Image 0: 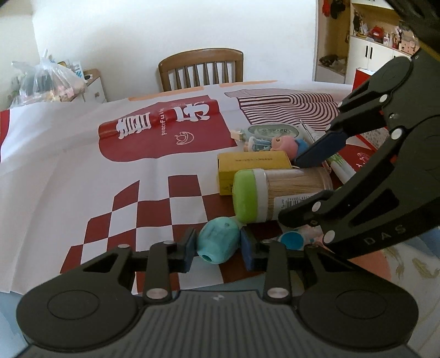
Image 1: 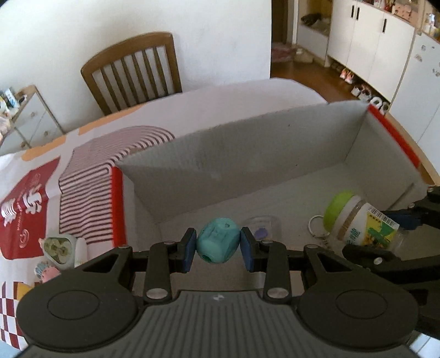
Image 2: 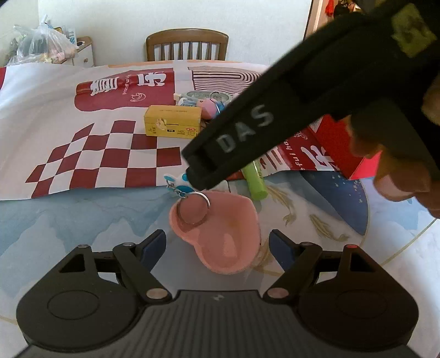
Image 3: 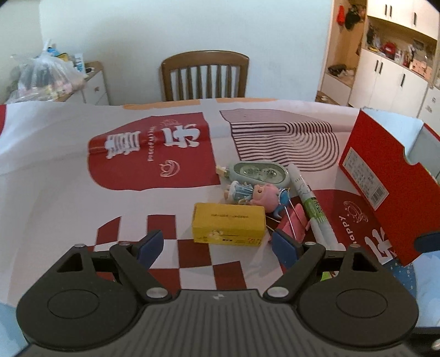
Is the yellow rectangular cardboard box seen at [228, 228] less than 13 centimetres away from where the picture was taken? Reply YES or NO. NO.
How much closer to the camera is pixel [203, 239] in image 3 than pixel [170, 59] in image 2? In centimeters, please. 77.1
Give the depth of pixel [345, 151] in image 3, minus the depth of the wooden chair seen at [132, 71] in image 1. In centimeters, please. -56.1
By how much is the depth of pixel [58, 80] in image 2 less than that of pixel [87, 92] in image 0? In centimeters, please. 28.5
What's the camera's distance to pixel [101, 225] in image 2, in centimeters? 16.4
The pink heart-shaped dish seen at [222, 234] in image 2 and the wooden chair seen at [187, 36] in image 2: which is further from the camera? wooden chair
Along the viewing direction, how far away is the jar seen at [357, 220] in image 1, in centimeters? 13.6
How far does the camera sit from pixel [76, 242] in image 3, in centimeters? 19.4
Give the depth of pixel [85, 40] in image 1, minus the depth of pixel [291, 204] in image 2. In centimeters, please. 41.9
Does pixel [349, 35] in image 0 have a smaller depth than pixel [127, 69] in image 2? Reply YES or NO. NO.
